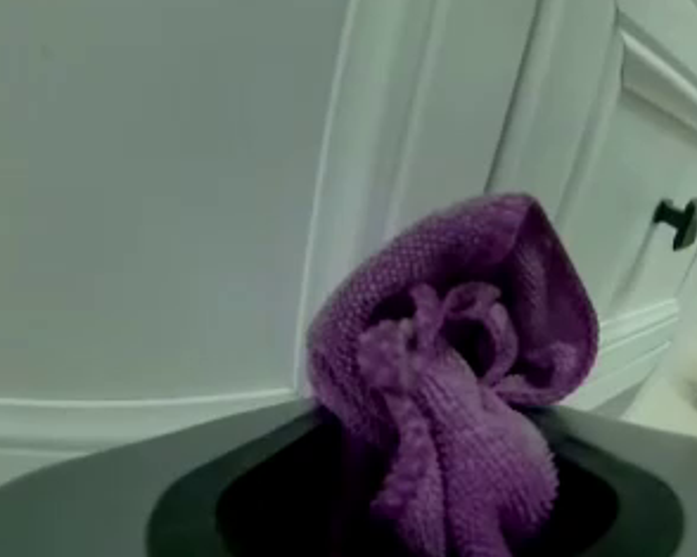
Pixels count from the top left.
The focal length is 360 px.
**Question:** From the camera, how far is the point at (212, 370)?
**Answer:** 0.117 meters

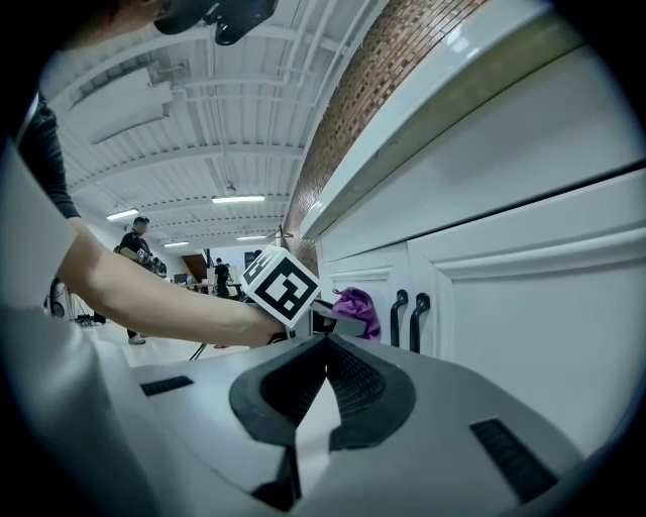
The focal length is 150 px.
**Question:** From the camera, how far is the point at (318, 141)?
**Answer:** 1.584 meters

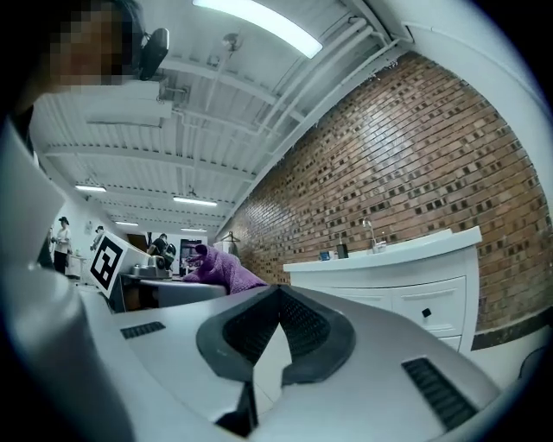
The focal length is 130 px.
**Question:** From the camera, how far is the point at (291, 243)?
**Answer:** 1.616 meters

